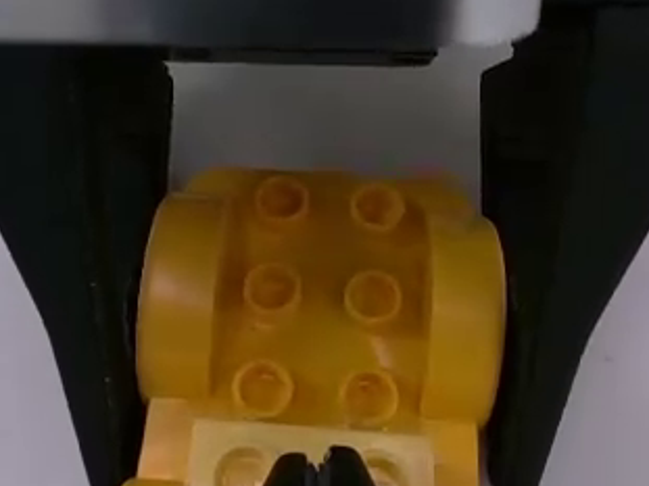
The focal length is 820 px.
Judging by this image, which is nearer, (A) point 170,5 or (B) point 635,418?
(A) point 170,5

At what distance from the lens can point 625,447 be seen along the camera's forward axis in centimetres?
14.5

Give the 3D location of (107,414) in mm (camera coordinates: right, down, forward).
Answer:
(-32, 25, 121)

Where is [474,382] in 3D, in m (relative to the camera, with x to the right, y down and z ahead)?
(0.021, 0.019, 0.116)

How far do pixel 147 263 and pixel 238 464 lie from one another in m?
0.031

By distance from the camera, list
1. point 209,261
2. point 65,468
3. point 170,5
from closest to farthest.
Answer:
1. point 170,5
2. point 209,261
3. point 65,468

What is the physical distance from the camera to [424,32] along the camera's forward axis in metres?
0.056

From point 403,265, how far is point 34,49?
59mm

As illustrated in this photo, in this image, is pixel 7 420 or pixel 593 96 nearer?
pixel 593 96

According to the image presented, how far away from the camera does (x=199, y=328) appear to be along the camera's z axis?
114 millimetres

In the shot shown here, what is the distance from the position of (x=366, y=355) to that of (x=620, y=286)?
0.214ft

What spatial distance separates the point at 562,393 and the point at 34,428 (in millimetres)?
89

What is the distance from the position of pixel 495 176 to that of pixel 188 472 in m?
0.067

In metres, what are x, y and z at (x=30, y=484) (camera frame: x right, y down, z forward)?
(-0.050, 0.041, 0.140)

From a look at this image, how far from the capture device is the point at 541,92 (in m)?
0.109

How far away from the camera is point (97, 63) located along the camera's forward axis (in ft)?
0.337

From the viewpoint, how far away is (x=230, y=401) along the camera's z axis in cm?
11.5

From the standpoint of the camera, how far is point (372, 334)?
0.118 meters

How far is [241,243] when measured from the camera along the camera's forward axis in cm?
12.2

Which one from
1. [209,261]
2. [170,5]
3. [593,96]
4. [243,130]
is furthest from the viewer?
[243,130]

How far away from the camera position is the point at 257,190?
12.5 centimetres

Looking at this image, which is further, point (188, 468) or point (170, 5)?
point (188, 468)

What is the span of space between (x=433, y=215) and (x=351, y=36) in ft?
0.225
